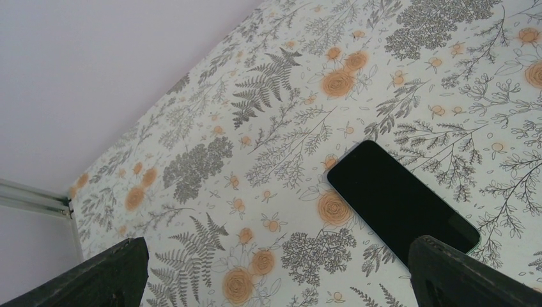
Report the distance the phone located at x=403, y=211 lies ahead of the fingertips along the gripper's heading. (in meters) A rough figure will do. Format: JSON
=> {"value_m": 0.16}
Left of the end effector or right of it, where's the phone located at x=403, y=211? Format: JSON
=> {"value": "right"}
